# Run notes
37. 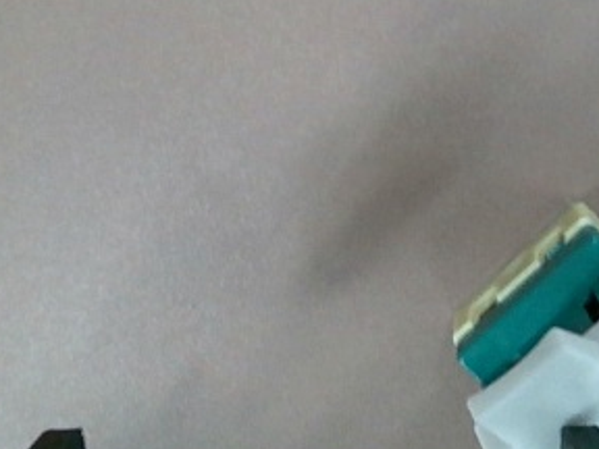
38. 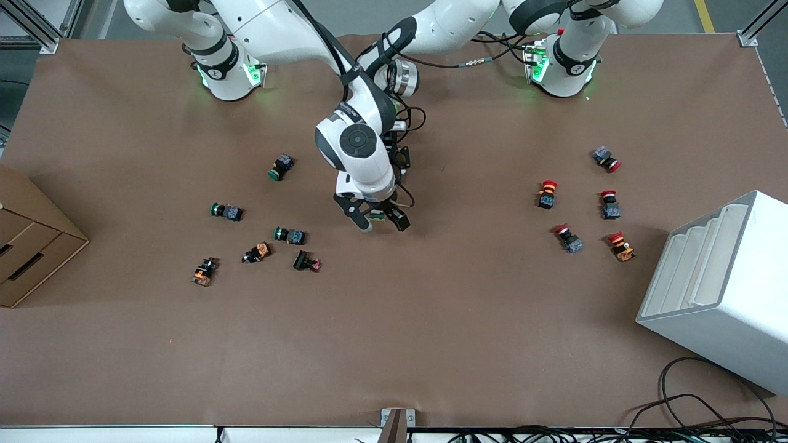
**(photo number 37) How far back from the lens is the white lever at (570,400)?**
Maybe 152 millimetres.

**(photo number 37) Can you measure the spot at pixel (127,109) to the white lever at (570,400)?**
I'd say 128 millimetres.

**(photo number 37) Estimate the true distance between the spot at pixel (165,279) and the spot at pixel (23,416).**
approx 62 millimetres

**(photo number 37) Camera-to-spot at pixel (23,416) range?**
The depth is 243 millimetres.

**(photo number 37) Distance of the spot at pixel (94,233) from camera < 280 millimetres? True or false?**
True

